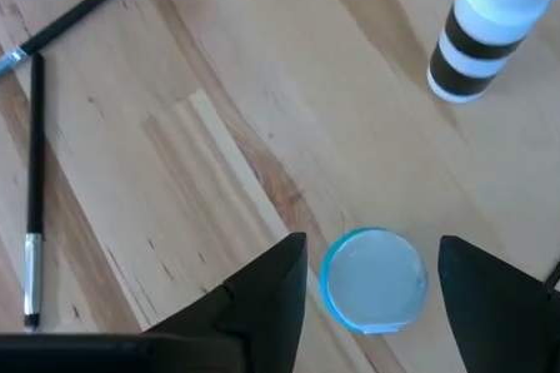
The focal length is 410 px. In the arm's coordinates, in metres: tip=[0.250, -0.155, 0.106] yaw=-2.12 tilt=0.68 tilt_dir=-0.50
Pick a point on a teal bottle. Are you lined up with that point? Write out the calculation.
Teal bottle: at (373, 279)
Spot straight below the gripper: (375, 265)
Gap right in the picture ≈ 0.000 m
Gap up in the picture ≈ -0.004 m
Picture right, in the arm's axes = (cos(yaw), sin(yaw)) = (cos(-2.12), sin(-2.12)) = (-0.522, -0.853)
Picture up, in the arm's axes = (-sin(yaw), cos(yaw)) = (0.853, -0.522)
Move = gap right × picture right + gap up × picture up = 0.000 × (-0.522, -0.853) + (-0.004) × (0.853, -0.522) = (-0.003, 0.002) m
Goal = tip + move = (0.250, -0.155) + (-0.003, 0.002) = (0.247, -0.153) m
Length of the move = √((-0.003)² + 0.002²) = 0.004 m
Lined up (within 0.02 m)? 0.004 < 0.02, so yes
